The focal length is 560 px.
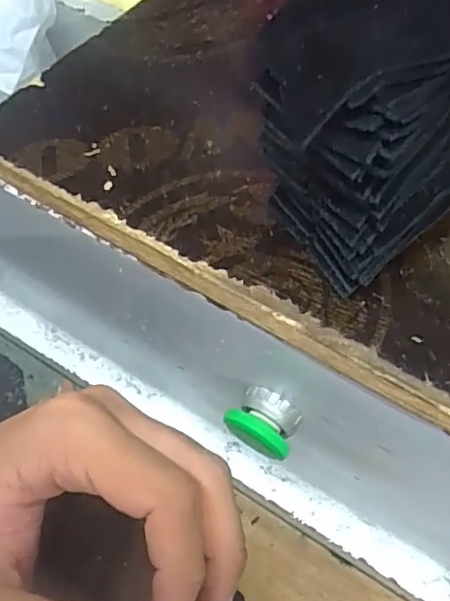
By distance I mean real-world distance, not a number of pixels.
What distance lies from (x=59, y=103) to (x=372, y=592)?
0.396 meters

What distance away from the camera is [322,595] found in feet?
1.365

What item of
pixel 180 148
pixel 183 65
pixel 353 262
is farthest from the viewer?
pixel 183 65

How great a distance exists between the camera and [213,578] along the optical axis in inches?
6.88

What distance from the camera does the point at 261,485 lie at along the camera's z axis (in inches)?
15.30

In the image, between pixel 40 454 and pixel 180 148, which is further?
pixel 180 148

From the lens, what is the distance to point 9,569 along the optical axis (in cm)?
16.3

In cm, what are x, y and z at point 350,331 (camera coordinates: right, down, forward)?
(4.7, 1.2, 20.5)

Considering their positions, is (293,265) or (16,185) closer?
(293,265)

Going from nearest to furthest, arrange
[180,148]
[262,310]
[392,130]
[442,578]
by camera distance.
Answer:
[392,130]
[262,310]
[180,148]
[442,578]

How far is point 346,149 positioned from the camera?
172 millimetres

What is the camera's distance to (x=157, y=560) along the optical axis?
0.525ft

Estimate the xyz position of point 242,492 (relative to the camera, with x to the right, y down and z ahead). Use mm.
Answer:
(15, 163, 460)

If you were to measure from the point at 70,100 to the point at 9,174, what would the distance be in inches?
2.01

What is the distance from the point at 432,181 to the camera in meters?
0.211

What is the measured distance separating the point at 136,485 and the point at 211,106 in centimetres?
18.9

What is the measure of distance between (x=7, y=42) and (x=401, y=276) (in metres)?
0.287

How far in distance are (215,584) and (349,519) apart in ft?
0.724

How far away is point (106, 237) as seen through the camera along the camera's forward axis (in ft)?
0.830

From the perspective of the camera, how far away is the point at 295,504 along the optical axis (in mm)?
379

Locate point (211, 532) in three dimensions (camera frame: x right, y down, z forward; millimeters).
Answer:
(-5, 76, 177)

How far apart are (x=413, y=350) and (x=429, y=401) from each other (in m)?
0.020

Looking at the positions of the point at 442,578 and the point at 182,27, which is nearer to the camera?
the point at 182,27
